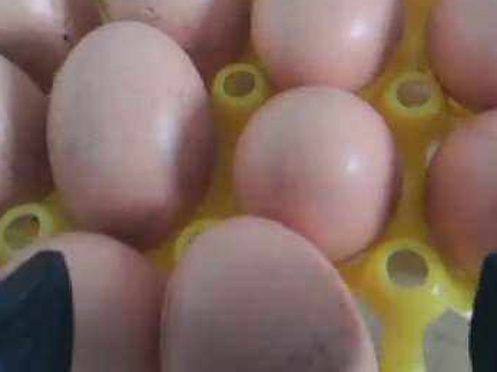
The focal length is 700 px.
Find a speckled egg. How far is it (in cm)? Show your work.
Pixel: (267, 349)
Edge pixels: (161, 351), (374, 351)
Size in pixels = 374 - 161 = 213 px
Actual size ≈ 4.3 cm
Depth = focal length × actual size / size in pixels = 700 × 4.3 / 213 = 14.1 cm
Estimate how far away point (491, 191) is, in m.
0.154
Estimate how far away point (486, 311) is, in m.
0.113
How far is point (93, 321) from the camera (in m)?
0.145
